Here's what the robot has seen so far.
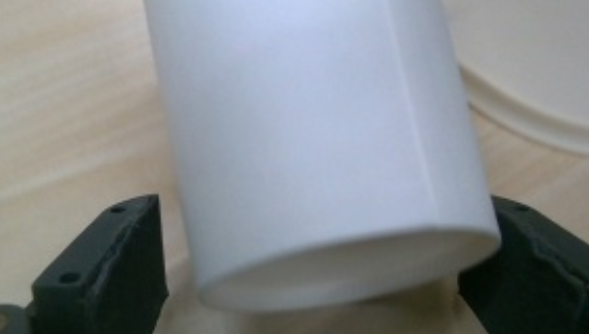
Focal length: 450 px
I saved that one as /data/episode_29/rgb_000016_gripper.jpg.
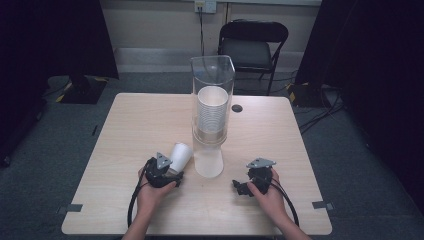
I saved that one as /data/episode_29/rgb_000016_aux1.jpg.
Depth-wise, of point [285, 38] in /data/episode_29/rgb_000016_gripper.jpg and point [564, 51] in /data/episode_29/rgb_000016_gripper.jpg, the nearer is point [285, 38] in /data/episode_29/rgb_000016_gripper.jpg.
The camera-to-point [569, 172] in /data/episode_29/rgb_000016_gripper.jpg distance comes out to 5.2 in.
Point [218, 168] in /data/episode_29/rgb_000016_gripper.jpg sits 3.2 in from the camera.
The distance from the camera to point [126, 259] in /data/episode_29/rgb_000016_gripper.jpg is 2.9 in.
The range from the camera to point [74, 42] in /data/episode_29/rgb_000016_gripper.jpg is 6.4 in.
